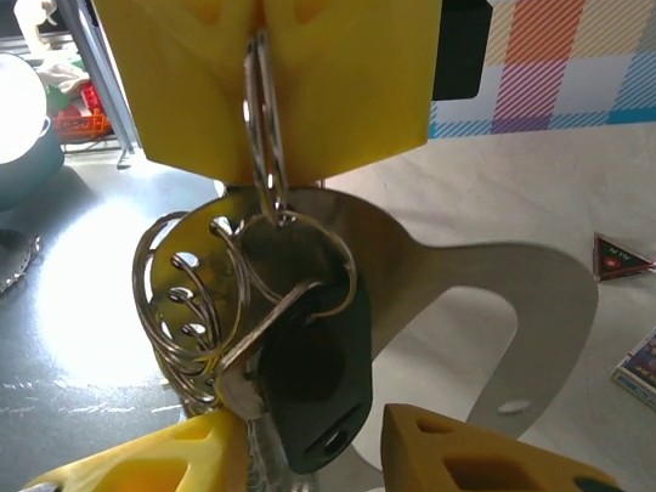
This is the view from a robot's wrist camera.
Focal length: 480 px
Operator: To line the hand up with the keys near (301, 379), how far left or right, and how far up or down, in millimetres?
Robot: 2 mm to the left, 17 mm up
Operator: In this picture, how far from the camera is the keys near (301, 379), in millimetres?
Robot: 82 mm
